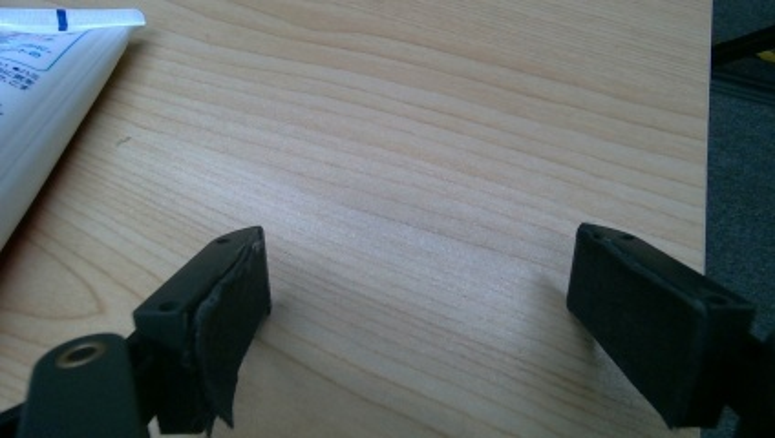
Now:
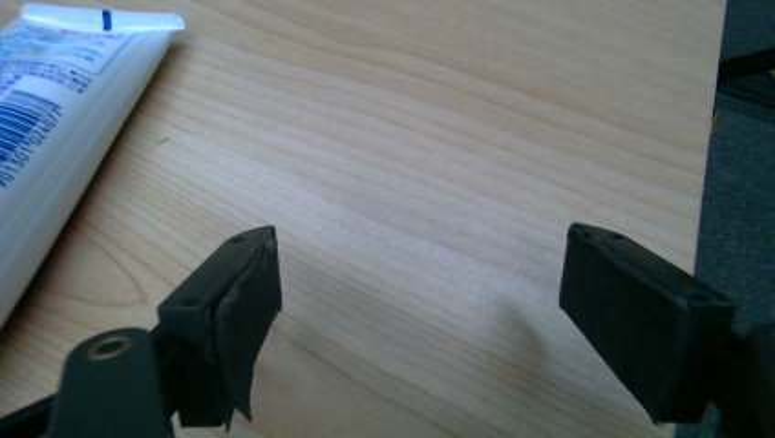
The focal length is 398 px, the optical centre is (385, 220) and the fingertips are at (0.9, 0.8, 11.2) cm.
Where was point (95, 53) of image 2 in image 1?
[43, 49]
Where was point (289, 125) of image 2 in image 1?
[259, 115]
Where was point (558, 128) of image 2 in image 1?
[547, 102]
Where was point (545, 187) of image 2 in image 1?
[537, 163]
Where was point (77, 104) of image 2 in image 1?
[21, 102]
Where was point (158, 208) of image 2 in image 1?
[118, 211]
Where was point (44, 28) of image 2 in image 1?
out of view
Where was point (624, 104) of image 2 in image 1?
[615, 74]
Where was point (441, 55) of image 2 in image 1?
[418, 36]
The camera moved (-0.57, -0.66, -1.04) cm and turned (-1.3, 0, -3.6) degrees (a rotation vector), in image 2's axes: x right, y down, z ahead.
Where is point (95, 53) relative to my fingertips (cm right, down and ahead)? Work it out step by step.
Match in image 1: (43, 49)
Lens distortion: small
Without the rotation = (43, 49) rotated by (1.3, 0, 3.6) degrees = (51, 17)
Shift in x = 51 - 95 = -44 px
Pixels from centre = 51 - 385 = -334 px
Depth = (focal length * move right - pixels from centre * move ahead) / shift = (398 * (-0.57) - (-334) * (-1.04)) / (-44) = (-226.86 - 347.36) / (-44) = -574.22 / (-44) = 13.1 cm
Right of the camera = (x - centre x) * depth / focal length = (95 - 385) * 13.1 / 398 = -9.5 cm
Down from the camera = (y - centre y) * depth / focal length = (53 - 220) * 13.1 / 398 = -5.5 cm
From the fingertips = (right, down, depth) - fingertips = (-9.5, -5.5, 13.1) - (0.9, 0.8, 11.2) = (-10.4, -6.3, 1.9) cm
Would the fingertips close on that exact spot? no
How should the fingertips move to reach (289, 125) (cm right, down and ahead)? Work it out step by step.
Match in image 1: (259, 115)
Lens distortion: small
Without the rotation = (259, 115) rotated by (1.3, 0, 3.6) degrees = (265, 98)
Shift in y = 98 - 125 = -27 px
Pixels from centre = 98 - 220 = -122 px
Depth = (focal length * move down - pixels from centre * move ahead) / shift = (398 * (-0.66) - (-122) * (-1.04)) / (-27) = (-262.68 - 126.88) / (-27) = -389.56 / (-27) = 14.4 cm
Right of the camera = (x - centre x) * depth / focal length = (289 - 385) * 14.4 / 398 = -3.5 cm
Down from the camera = (y - centre y) * depth / focal length = (125 - 220) * 14.4 / 398 = -3.4 cm
From the fingertips = (right, down, depth) - fingertips = (-3.5, -3.4, 14.4) - (0.9, 0.8, 11.2) = (-4.4, -4.2, 3.2) cm
Would the fingertips close on that exact spot? no
